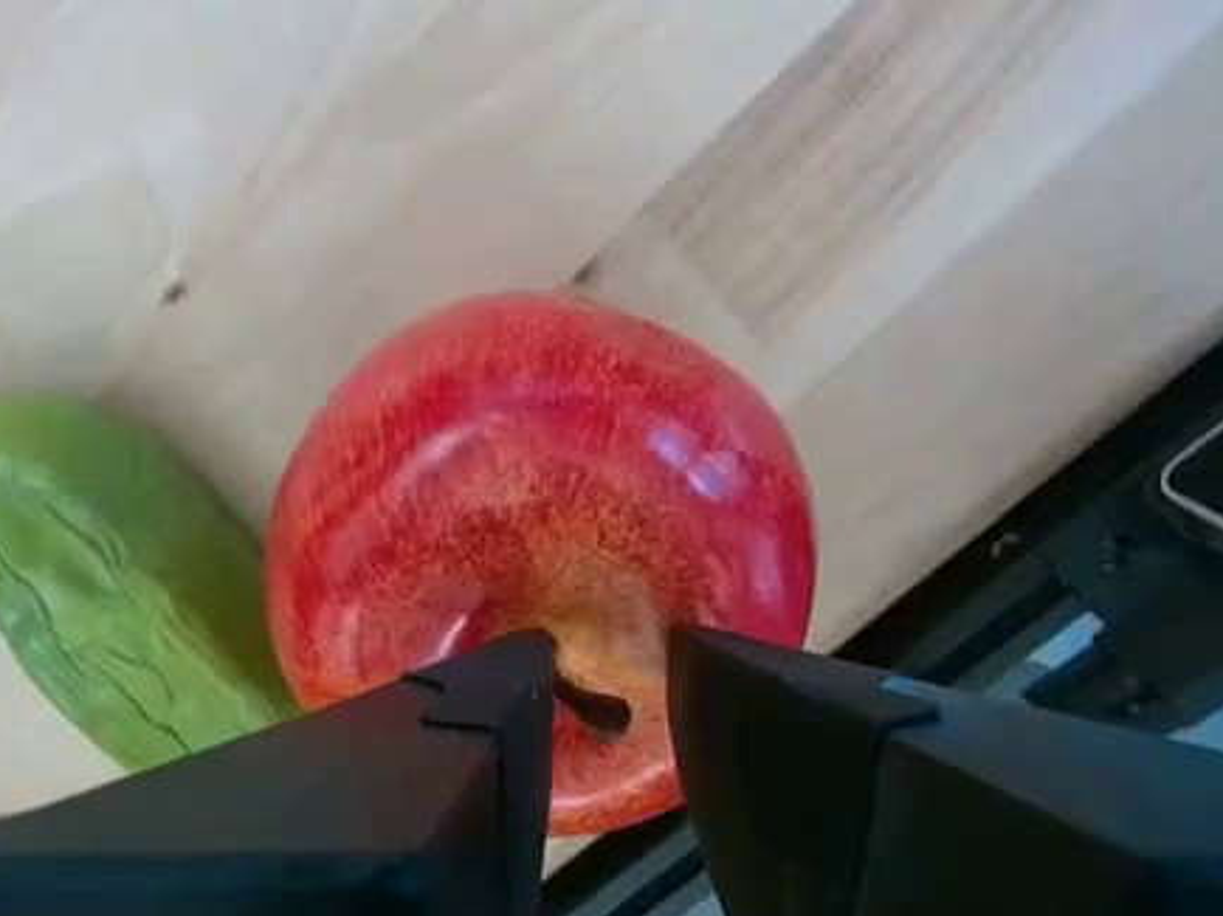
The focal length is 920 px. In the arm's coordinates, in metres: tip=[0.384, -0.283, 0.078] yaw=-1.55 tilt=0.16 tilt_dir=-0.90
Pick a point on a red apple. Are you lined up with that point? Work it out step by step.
Red apple: pixel (536, 536)
Where the gripper would land: (598, 673)
Gap right in the picture ~ -0.007 m
Gap up in the picture ~ 0.016 m
Picture right, in the arm's axes = (cos(yaw), sin(yaw)) = (cos(-1.55), sin(-1.55)) = (0.021, -1.000)
Picture up, in the arm's axes = (-sin(yaw), cos(yaw)) = (1.000, 0.021)
Move = gap right * picture right + gap up * picture up = -0.007 * (0.021, -1.000) + 0.016 * (1.000, 0.021) = (0.016, 0.007) m
Target = tip + move = (0.384, -0.283) + (0.016, 0.007) = (0.400, -0.276) m
Length of the move = sqrt(0.016**2 + 0.007**2) = 0.017 m
Lined up (within 0.02 m)? 0.017 < 0.02, so yes
